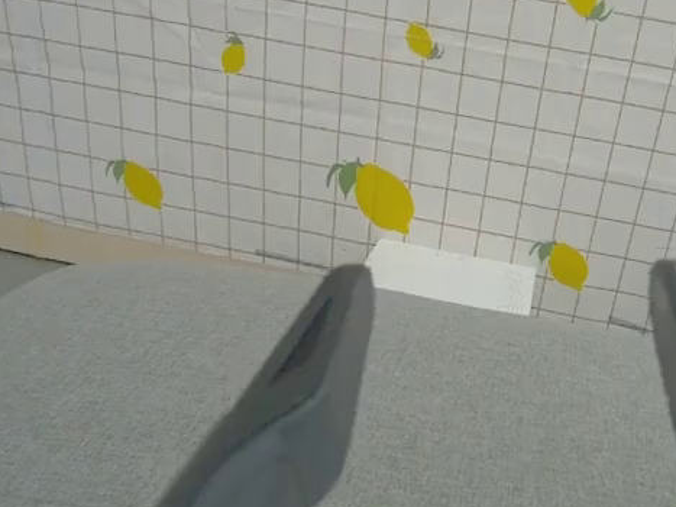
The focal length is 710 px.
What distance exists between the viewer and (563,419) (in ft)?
1.130

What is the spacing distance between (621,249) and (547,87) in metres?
0.236

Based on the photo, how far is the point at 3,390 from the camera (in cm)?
37.0

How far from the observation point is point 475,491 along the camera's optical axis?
302mm

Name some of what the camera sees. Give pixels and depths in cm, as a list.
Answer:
- lemon-patterned partition (427,58): 86.0 cm

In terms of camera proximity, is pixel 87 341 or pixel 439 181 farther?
pixel 439 181

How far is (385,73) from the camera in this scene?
2.905 feet

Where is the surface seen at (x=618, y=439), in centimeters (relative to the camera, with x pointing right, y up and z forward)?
(13.4, -9.1, 32.9)

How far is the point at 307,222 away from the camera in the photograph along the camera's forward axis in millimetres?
1016

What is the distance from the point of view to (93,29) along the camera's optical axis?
3.219 ft

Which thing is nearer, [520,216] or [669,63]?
[669,63]

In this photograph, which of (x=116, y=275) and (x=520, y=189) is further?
(x=520, y=189)

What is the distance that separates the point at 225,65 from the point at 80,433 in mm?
688

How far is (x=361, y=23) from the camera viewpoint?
0.868m

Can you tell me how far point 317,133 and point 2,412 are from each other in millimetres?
649

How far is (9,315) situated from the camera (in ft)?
1.435

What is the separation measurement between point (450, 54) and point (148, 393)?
616mm

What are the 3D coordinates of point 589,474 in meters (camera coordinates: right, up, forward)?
(0.112, -0.099, 0.307)
